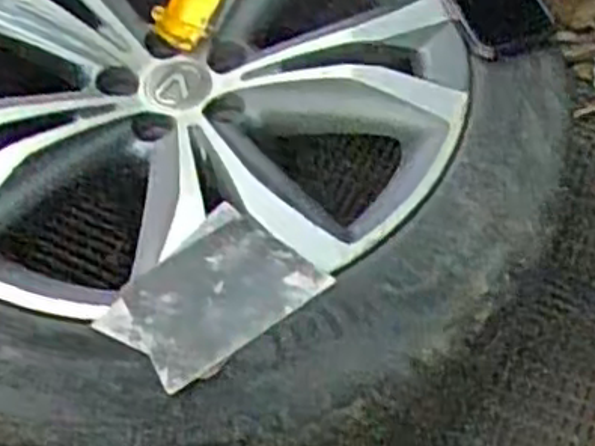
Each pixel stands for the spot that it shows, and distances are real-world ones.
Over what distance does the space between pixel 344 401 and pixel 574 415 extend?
0.325m

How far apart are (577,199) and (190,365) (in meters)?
0.562

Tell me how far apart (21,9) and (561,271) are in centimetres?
61.6

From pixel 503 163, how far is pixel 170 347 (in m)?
0.307

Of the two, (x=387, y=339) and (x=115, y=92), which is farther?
(x=115, y=92)

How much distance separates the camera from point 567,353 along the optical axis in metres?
0.941

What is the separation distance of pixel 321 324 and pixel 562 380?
346mm

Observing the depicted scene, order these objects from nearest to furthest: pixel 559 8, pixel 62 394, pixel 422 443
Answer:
pixel 62 394 < pixel 422 443 < pixel 559 8

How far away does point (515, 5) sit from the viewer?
3.047 feet

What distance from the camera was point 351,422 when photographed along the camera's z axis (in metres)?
0.705

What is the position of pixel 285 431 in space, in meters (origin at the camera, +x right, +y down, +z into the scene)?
(-0.008, 0.151, 0.686)

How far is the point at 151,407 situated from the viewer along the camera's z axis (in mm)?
671

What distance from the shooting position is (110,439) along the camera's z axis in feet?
2.207

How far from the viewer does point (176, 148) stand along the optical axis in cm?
83.5

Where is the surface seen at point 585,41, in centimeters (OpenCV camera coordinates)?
(38.6, -24.4, 121.3)

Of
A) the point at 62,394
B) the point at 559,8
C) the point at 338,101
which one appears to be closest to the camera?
the point at 62,394

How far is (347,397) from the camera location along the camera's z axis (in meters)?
0.696

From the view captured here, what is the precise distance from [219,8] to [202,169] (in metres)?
0.202

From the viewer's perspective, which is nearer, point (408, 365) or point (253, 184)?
point (408, 365)

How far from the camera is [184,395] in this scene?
0.669 metres

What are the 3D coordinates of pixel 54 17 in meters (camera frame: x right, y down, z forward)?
(-0.229, -0.196, 0.896)

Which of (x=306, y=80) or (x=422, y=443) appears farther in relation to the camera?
(x=306, y=80)

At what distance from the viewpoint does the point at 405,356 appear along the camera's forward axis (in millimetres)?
706
